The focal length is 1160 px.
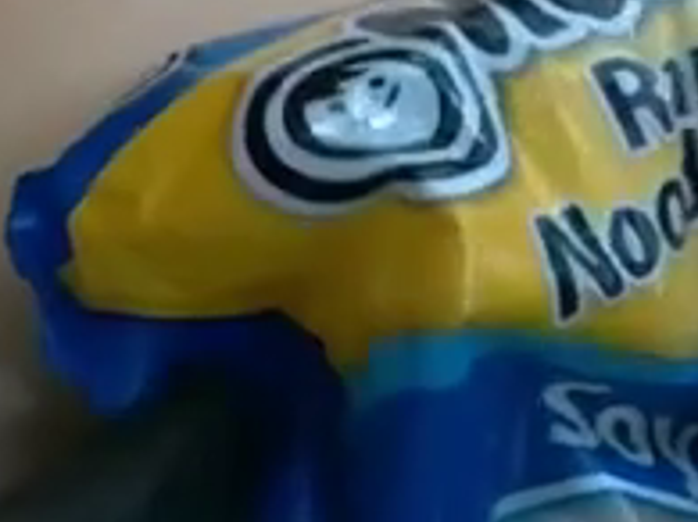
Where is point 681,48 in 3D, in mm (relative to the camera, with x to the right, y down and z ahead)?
(30, -19, 104)

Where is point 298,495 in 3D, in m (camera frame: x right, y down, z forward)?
(-0.004, 0.018, 0.091)

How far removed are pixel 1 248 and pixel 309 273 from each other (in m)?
0.03

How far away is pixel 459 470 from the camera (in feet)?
0.28

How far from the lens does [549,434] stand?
3.59 inches

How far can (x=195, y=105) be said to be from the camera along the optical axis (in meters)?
0.09

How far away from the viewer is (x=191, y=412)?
9.2 cm

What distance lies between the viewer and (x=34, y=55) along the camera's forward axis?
0.12 metres

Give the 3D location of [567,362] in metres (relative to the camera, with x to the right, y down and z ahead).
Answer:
(0.017, 0.008, 0.092)

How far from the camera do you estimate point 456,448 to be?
87 mm

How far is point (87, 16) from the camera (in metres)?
0.12

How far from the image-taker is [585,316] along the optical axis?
9.2 centimetres

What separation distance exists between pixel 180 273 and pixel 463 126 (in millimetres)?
25

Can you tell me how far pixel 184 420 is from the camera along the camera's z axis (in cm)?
9.1
